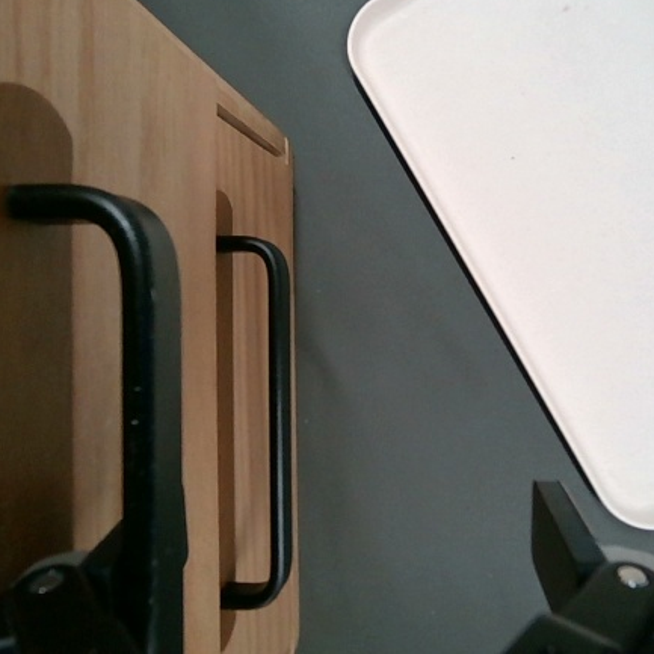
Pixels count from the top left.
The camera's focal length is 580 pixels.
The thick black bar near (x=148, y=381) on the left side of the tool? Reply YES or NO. YES
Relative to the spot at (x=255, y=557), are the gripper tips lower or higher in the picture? higher
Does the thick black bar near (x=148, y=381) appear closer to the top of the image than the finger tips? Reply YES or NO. YES
